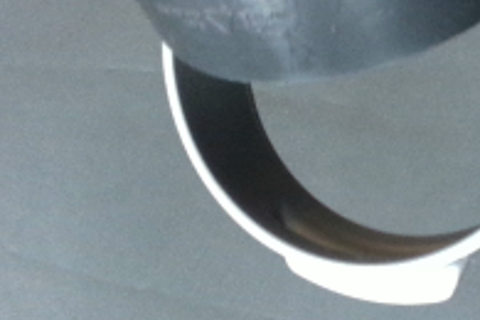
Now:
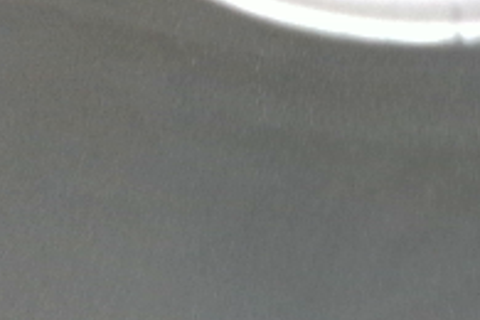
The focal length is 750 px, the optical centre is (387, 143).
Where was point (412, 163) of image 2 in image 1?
[442, 185]
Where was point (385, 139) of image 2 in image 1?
[423, 166]
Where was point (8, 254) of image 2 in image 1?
[181, 256]
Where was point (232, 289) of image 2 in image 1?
hidden
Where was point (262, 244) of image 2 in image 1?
hidden
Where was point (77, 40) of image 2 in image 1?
hidden
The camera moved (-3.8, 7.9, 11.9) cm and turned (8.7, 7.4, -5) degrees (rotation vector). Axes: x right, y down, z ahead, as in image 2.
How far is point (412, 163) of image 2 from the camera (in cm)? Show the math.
In image 1: (442, 185)
Lens distortion: small
Without the rotation = (442, 185) rotated by (-8.7, -7.4, 5) degrees = (336, 302)
Parallax in y = 302 - 163 = 139 px
Pixels from centre = 302 - 143 = 159 px
Depth = (focal length * move down - pixels from centre * move ahead) / parallax = (750 * 7.9 - 159 * 11.9) / 139 = (5925 - 1892.1) / 139 = 4032.9 / 139 = 29.0 cm
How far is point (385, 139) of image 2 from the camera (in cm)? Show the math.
In image 1: (423, 166)
Lens distortion: small
Without the rotation = (423, 166) rotated by (-8.7, -7.4, 5) degrees = (318, 280)
Parallax in y = 280 - 139 = 141 px
Pixels from centre = 280 - 143 = 137 px
Depth = (focal length * move down - pixels from centre * move ahead) / parallax = (750 * 7.9 - 137 * 11.9) / 141 = (5925 - 1630.3) / 141 = 4294.7 / 141 = 30.5 cm
